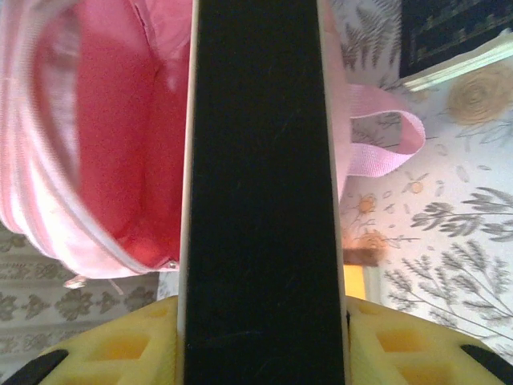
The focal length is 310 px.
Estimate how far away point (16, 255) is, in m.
0.610
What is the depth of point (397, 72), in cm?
27.6
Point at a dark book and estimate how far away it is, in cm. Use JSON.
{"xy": [260, 200], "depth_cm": 7.8}
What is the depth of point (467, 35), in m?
0.216
